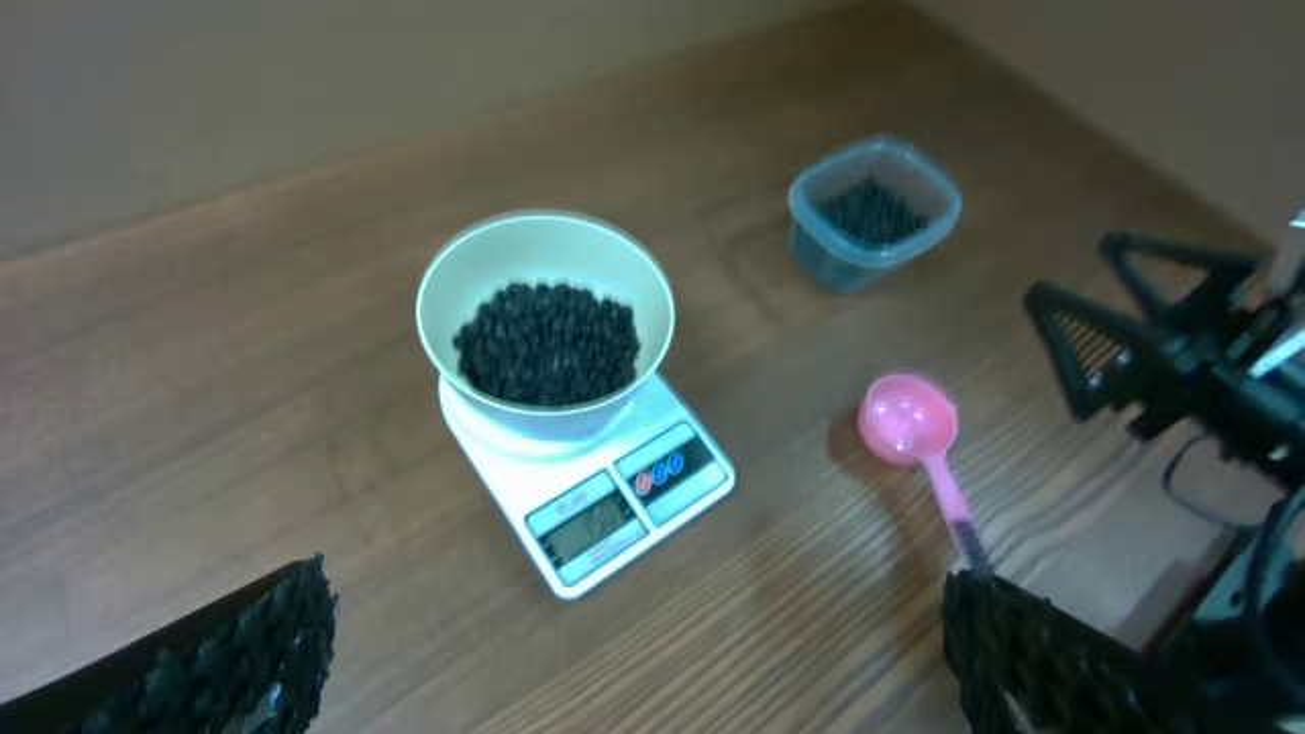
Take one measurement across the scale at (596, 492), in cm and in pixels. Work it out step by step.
Physical span ≈ 14.8 cm
Opposite edges: (497, 496), (668, 385)
Span in pixels = √((668 - 497)² + (496 - 385)²) = 204 px
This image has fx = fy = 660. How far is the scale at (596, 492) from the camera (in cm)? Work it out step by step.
Depth = focal length × physical span / span in pixels = 660 × 14.8 / 204 = 47.9 cm
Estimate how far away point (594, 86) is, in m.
0.727
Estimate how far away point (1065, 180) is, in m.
0.757
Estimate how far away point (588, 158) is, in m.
0.664
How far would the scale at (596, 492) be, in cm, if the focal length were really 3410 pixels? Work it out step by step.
Depth = focal length × physical span / span in pixels = 3410 × 14.8 / 204 = 247.4 cm
